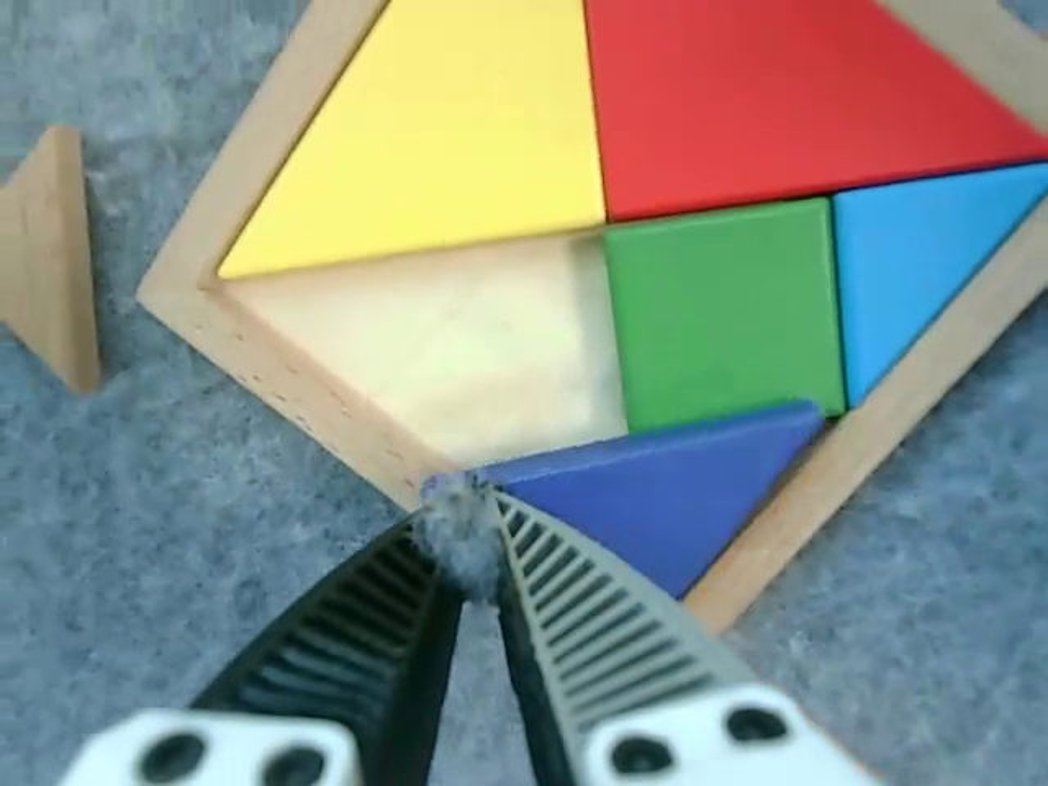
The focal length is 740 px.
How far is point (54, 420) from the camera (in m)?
0.153
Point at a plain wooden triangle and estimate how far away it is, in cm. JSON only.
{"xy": [45, 266], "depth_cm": 14.0}
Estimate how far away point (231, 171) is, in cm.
13.3
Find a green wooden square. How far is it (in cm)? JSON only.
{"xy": [726, 293], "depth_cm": 12.2}
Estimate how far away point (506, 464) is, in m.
0.135
